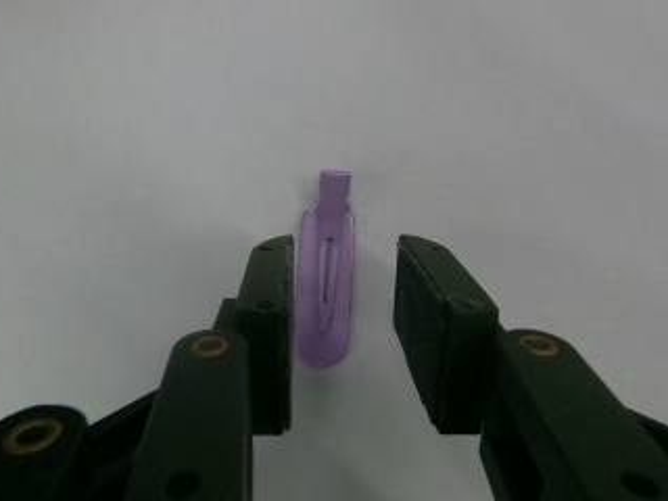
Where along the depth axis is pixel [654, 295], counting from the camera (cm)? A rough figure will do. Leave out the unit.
14
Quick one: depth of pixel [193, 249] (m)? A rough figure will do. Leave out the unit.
0.13
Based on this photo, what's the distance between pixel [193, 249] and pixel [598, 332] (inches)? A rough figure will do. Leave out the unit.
5
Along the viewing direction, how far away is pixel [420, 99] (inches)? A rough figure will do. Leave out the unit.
5
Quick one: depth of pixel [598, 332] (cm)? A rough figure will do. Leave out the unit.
14
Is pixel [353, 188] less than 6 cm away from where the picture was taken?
No
